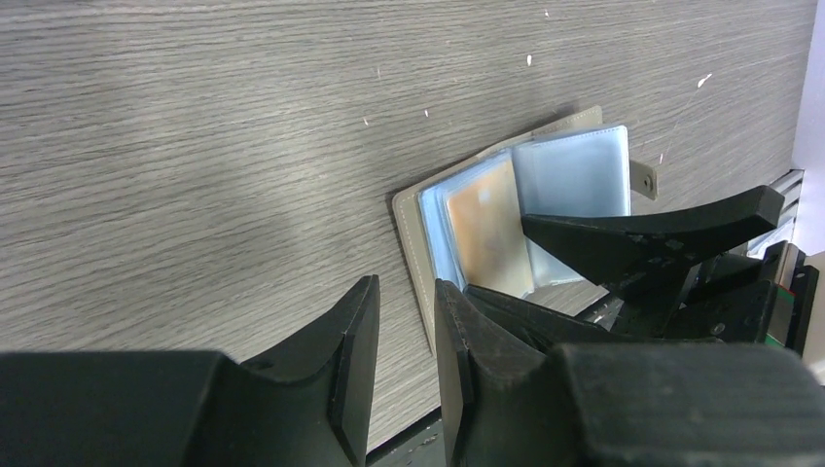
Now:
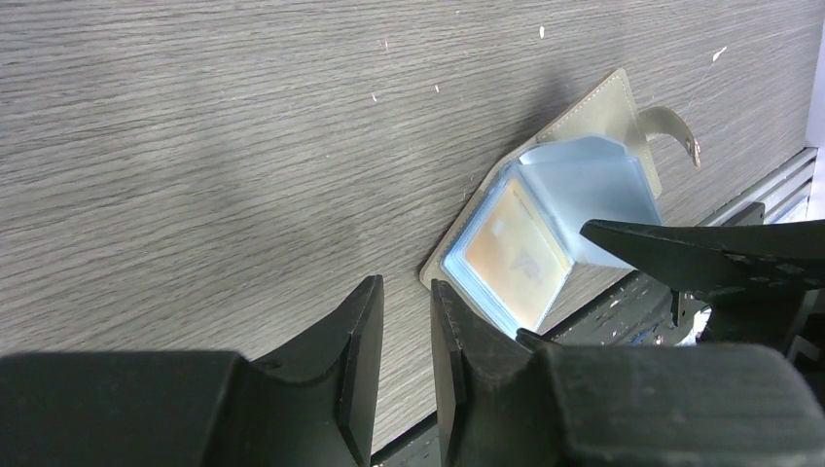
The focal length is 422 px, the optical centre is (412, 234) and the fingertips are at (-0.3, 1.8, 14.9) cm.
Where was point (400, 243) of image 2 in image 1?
[388, 259]
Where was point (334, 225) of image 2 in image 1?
[324, 240]
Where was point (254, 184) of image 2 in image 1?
[249, 201]
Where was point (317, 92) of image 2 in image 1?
[312, 117]
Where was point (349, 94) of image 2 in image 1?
[342, 118]
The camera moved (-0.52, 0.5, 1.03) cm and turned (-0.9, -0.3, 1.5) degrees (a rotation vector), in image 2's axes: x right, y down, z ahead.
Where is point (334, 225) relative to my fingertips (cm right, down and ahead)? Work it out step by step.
Match in image 1: (324, 240)
Lens distortion: small
Without the rotation = (324, 240) rotated by (0.9, 0.3, -1.5) degrees = (326, 236)
Parallax in y = 236 - 225 = 11 px
Pixels from centre = 236 - 234 = 2 px
Depth = (focal length × move down - pixels from centre × move ahead) / parallax = (422 × 0.5 - 2 × 1.03) / 11 = (211 - 2.06) / 11 = 208.94 / 11 = 19.0 cm
Right of the camera = (x - centre x) × depth / focal length = (334 - 412) × 19.0 / 422 = -3.5 cm
Down from the camera = (y - centre y) × depth / focal length = (225 - 234) × 19.0 / 422 = -0.4 cm
From the fingertips = (right, down, depth) - fingertips = (-3.5, -0.4, 19.0) - (-0.3, 1.8, 14.9) = (-3.2, -2.2, 4.1) cm
Between the fingers? no
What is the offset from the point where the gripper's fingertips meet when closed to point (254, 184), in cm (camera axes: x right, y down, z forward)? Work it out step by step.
Match in image 1: (249, 201)
Lens distortion: small
Without the rotation = (249, 201) rotated by (0.9, 0.3, -1.5) degrees = (250, 199)
Parallax in y = 199 - 184 = 15 px
Pixels from centre = 199 - 234 = -35 px
Depth = (focal length × move down - pixels from centre × move ahead) / parallax = (422 × 0.5 - (-35) × 1.03) / 15 = (211 - (-36.05)) / 15 = 247.05 / 15 = 16.5 cm
Right of the camera = (x - centre x) × depth / focal length = (254 - 412) × 16.5 / 422 = -6.2 cm
Down from the camera = (y - centre y) × depth / focal length = (184 - 234) × 16.5 / 422 = -2.0 cm
From the fingertips = (right, down, depth) - fingertips = (-6.2, -2.0, 16.5) - (-0.3, 1.8, 14.9) = (-5.9, -3.8, 1.6) cm
Between the fingers? no
